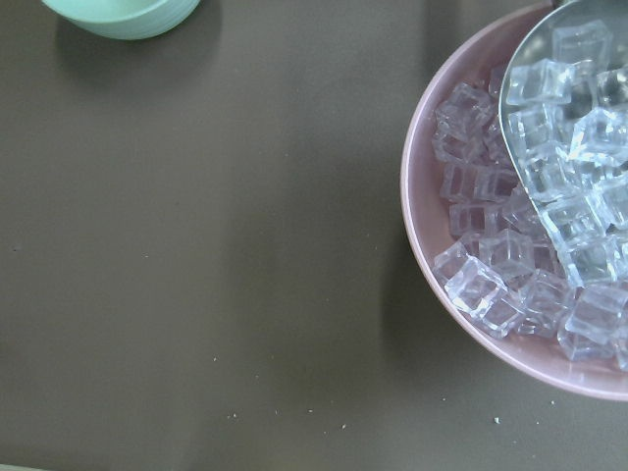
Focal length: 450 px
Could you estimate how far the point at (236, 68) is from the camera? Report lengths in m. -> 0.350 m
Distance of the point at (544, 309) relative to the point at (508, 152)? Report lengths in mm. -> 88 mm
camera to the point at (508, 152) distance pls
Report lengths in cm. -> 24.8 cm
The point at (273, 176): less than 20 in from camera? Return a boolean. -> true
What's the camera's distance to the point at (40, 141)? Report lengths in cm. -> 35.2 cm
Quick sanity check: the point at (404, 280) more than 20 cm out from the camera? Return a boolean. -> true
